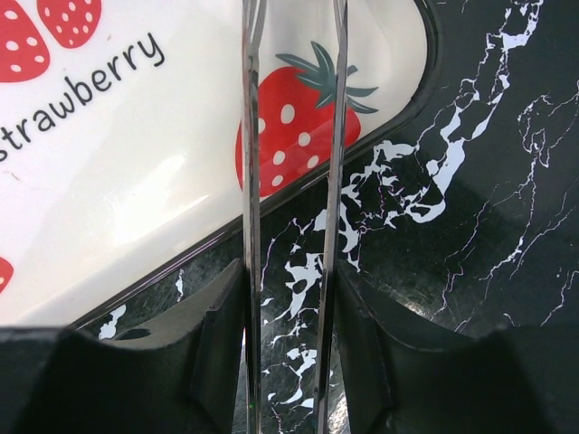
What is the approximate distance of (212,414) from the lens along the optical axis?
3.24 inches

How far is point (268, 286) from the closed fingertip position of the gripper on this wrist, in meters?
0.058

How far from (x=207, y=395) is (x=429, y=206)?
16.0 cm

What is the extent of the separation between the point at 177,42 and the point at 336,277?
0.475 ft

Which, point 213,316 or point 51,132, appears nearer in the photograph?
point 213,316

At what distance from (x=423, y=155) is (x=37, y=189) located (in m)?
0.211

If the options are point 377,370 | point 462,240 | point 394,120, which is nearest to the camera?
point 377,370

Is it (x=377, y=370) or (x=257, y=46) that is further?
(x=257, y=46)

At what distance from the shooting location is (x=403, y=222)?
19.9cm

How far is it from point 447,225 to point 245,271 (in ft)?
0.404

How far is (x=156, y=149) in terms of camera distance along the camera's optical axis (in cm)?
18.8

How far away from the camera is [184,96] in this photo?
0.606 feet

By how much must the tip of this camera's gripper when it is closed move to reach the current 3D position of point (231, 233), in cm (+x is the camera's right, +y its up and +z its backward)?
(-3.2, 1.2, -4.4)

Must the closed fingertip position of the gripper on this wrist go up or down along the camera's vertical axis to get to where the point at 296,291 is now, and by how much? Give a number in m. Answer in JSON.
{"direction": "down", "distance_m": 0.021}

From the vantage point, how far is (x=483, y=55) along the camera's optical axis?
18.8 cm

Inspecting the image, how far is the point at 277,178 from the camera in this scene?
0.185m

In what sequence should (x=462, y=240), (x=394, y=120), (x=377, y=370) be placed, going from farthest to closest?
(x=462, y=240) > (x=394, y=120) > (x=377, y=370)

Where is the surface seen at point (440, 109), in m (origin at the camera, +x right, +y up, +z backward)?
(0.080, 0.060, -0.191)

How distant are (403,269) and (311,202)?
0.065 metres

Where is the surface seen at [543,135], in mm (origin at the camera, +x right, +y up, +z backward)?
(139, 48, -194)

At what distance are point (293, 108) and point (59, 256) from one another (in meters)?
0.152

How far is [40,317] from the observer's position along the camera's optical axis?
19.7 cm

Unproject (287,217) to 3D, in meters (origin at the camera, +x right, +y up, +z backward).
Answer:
(-0.003, 0.002, -0.198)

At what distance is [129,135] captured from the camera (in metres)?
0.187

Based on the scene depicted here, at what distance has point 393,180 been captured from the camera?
19.6 cm

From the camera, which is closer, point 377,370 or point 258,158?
point 377,370

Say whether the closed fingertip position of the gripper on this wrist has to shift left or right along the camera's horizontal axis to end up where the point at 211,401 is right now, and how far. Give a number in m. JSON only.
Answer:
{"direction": "left", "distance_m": 0.017}
